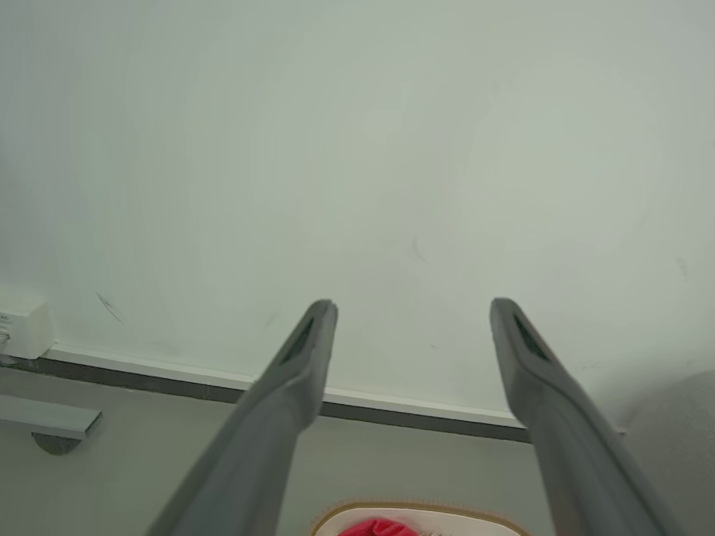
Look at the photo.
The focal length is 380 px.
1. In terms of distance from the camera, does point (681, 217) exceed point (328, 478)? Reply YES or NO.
NO
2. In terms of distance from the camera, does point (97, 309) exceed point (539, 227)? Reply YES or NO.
YES
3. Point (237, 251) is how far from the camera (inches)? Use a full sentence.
Point (237, 251) sits 24.0 inches from the camera.
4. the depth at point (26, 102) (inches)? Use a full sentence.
The camera sees point (26, 102) at a depth of 21.3 inches.
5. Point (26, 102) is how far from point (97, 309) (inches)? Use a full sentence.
As the crow flies, point (97, 309) to point (26, 102) is 12.6 inches.
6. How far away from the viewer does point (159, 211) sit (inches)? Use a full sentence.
Point (159, 211) lies at roughly 23.3 inches from the camera.
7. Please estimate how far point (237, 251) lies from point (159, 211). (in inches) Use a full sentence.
Measured in 3D, the distance from point (237, 251) to point (159, 211) is 4.7 inches.
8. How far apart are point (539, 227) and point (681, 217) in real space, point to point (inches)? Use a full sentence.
The real-world distance between point (539, 227) and point (681, 217) is approximately 8.6 inches.
